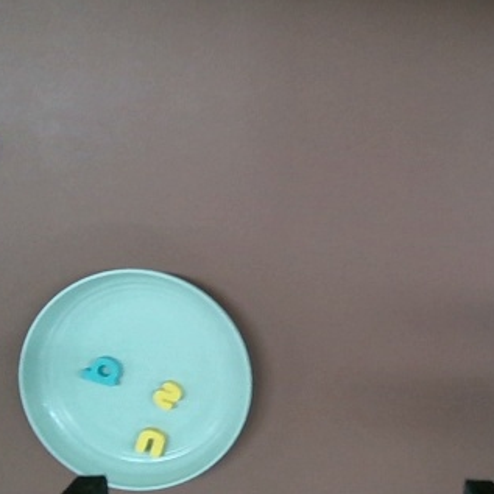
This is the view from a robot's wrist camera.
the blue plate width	19.9 centimetres
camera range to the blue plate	53.1 centimetres
